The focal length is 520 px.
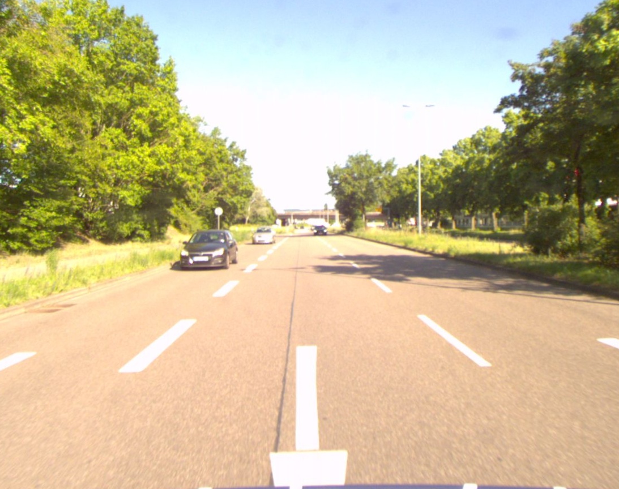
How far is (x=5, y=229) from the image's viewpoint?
61.1 feet

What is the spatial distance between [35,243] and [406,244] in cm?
1870

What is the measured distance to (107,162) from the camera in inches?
965

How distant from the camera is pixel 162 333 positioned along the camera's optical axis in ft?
27.0

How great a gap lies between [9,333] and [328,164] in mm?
57621

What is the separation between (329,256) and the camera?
80.3 ft

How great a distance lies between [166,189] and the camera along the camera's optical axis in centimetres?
3242

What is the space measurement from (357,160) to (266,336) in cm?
5773

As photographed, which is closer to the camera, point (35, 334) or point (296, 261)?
point (35, 334)

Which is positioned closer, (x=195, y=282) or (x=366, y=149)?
(x=195, y=282)

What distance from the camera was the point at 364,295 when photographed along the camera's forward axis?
11411 millimetres

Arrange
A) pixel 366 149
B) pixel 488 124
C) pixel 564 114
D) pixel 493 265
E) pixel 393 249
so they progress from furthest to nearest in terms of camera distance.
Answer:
1. pixel 488 124
2. pixel 366 149
3. pixel 393 249
4. pixel 493 265
5. pixel 564 114

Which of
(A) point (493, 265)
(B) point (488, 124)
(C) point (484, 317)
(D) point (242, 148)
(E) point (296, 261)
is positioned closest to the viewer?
(C) point (484, 317)

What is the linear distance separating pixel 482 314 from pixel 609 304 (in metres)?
2.50

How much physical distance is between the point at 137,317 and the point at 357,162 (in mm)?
57862

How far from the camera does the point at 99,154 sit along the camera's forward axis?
2252 cm

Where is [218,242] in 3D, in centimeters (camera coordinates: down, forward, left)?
(-10, 1987, 354)

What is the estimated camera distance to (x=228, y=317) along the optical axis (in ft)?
31.1

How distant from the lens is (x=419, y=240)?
30224mm

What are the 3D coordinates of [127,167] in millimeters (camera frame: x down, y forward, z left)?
(-3788, 24860, 8931)

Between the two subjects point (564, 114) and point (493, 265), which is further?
point (493, 265)

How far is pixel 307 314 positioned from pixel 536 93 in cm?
1019

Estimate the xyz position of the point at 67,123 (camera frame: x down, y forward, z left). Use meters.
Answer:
(-4.86, 20.31, 9.79)
